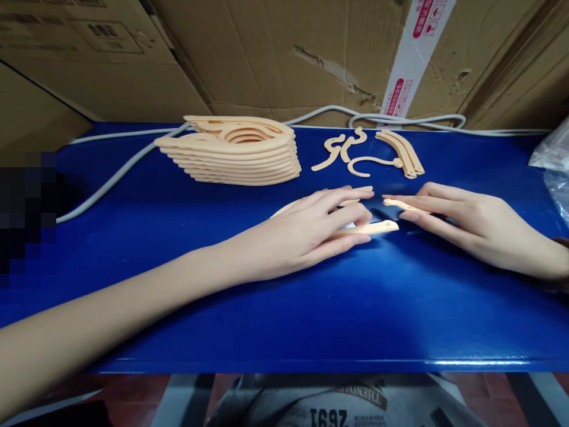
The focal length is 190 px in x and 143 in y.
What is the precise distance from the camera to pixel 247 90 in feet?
1.024

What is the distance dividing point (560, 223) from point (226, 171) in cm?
41.0

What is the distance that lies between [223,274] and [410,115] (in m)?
0.393

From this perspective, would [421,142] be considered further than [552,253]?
Yes

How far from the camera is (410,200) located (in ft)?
0.526

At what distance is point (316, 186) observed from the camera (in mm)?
253

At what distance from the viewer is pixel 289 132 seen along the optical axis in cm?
19.8

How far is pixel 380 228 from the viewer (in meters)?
0.161

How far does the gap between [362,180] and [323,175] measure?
0.055 m

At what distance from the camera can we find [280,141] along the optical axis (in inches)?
7.69

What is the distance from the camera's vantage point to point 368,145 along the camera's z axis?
277 mm

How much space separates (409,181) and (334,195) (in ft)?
0.443

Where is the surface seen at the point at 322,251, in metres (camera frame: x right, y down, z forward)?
(0.032, 0.042, 0.156)

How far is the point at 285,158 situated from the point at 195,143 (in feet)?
0.284

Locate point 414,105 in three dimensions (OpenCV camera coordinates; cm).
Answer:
(20.6, -23.1, 26.2)

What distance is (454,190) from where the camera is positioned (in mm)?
143

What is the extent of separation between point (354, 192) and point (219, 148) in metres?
0.145

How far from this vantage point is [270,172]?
0.235 meters

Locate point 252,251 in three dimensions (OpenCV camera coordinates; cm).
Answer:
(-2.2, 3.8, 15.7)
